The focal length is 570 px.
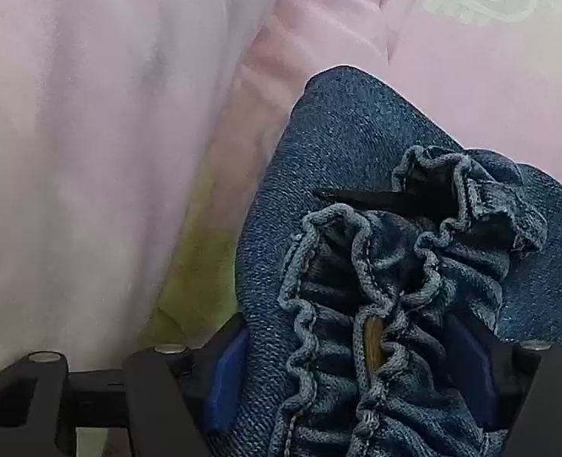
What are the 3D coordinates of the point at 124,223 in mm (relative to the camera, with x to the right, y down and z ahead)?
(-33, -1, 119)

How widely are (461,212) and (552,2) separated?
26.7cm

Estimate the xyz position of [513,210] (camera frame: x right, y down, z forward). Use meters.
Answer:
(0.061, -0.004, 0.144)

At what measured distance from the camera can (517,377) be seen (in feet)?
0.313

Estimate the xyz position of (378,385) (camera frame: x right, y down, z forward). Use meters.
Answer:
(0.021, 0.036, 0.126)

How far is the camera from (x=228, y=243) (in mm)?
192

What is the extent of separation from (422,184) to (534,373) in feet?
0.235

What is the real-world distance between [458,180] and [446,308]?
0.111 feet

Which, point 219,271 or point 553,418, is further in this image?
point 219,271

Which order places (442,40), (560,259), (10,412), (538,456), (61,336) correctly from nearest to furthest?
(538,456) → (10,412) → (61,336) → (560,259) → (442,40)

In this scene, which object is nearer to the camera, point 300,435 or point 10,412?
point 10,412

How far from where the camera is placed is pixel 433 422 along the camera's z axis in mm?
123

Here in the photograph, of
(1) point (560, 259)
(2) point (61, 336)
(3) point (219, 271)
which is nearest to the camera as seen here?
(2) point (61, 336)

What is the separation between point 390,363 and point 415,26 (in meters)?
0.203

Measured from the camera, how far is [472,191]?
0.469 feet

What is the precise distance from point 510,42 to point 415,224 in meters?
0.203

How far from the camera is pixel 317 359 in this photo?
12.9 centimetres

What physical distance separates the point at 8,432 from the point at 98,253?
1.85 inches

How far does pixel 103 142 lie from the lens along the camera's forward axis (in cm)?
11.1

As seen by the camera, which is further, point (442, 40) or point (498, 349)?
point (442, 40)

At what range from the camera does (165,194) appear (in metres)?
0.134

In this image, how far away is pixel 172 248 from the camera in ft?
0.473

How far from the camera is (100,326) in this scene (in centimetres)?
11.7
